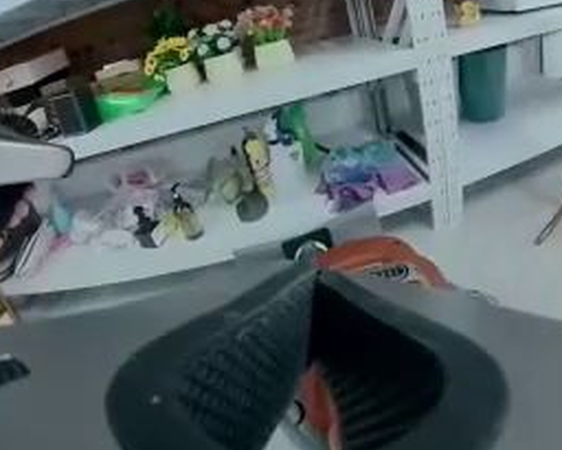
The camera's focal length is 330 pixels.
Could you estimate how far the spot at column 422, row 159 is from the camera (centimetres)? Tell me briefly.
Answer:
Its depth is about 119.1 centimetres.
Looking at this photo, is the spot at column 203, row 159 farther from the camera than the spot at column 211, row 104? Write 1 for yes and 0 for no.
Answer:
1
Find the depth of the spot at column 145, row 150. Use centimetres. Tell me briefly.
Answer:
That's 148.7 centimetres.
